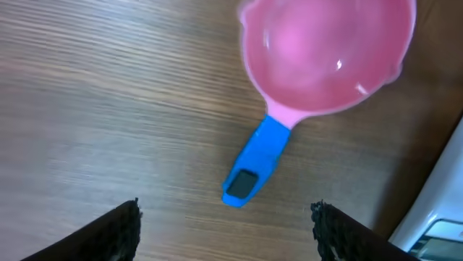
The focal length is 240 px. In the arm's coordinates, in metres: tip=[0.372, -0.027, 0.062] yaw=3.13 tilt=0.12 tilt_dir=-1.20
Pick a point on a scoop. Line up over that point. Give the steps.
Scoop: at (325, 46)
Spot straight below the gripper: (235, 143)
Error right in the image ≈ 0.052 m
Error up in the image ≈ 0.066 m
Image right, in the arm's axes = (cos(yaw), sin(yaw)) = (cos(3.13), sin(3.13)) = (-1.000, 0.012)
Image up, in the arm's axes = (-sin(yaw), cos(yaw)) = (-0.012, -1.000)
Move = error right × image right + error up × image up = 0.052 × (-1.000, 0.012) + 0.066 × (-0.012, -1.000) = (-0.053, -0.065) m
New position = tip + move = (0.372, -0.027) + (-0.053, -0.065) = (0.319, -0.092) m
Length of the move = √((-0.053)² + (-0.065)²) = 0.084 m
Lined up before moving (within 0.02 m)? 0.084 ≥ 0.02, so no
